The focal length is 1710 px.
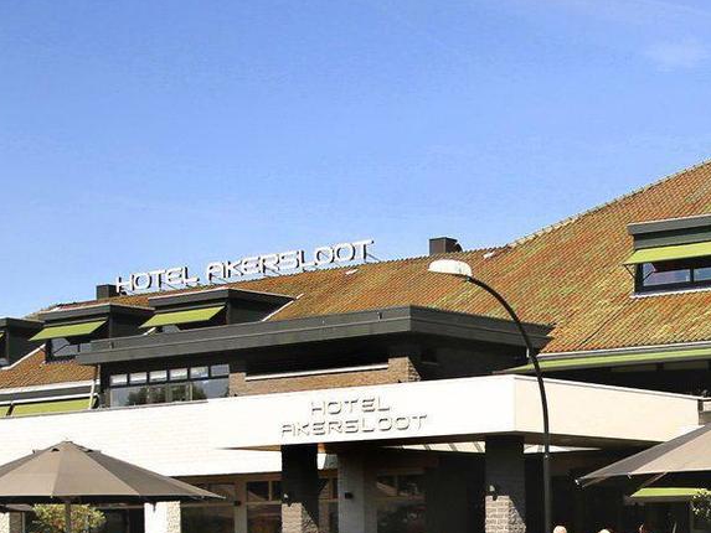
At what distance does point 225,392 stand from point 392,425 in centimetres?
1013

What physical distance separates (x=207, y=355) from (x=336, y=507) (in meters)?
7.63

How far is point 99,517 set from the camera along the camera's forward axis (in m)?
42.6

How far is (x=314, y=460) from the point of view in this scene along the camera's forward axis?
3677cm

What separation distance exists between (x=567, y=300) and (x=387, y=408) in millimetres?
12606

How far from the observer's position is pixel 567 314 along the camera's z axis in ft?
146

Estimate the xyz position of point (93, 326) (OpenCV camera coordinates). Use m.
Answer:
(-7.67, 1.86, 53.86)

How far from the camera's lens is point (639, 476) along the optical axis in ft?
83.9

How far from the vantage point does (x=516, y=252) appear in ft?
169

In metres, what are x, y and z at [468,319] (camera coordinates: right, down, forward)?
(2.55, 1.19, 39.19)

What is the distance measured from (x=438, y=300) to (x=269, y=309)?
5589 millimetres

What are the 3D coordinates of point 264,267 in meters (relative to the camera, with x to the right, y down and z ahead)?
(-2.84, 0.05, 57.37)

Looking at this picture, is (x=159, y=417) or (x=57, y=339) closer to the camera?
(x=159, y=417)

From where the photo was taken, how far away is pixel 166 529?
43.0 meters

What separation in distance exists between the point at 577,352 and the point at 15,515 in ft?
46.3

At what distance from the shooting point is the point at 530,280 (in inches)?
1902

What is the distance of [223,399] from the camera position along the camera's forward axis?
128ft

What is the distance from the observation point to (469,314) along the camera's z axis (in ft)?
133

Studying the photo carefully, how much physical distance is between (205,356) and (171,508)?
156 inches
